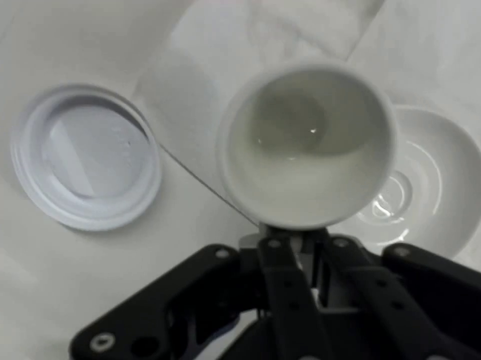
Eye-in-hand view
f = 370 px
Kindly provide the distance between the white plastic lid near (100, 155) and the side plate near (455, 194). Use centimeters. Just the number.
22.5

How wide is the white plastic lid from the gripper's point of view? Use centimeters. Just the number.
9.2

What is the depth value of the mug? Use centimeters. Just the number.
15.9

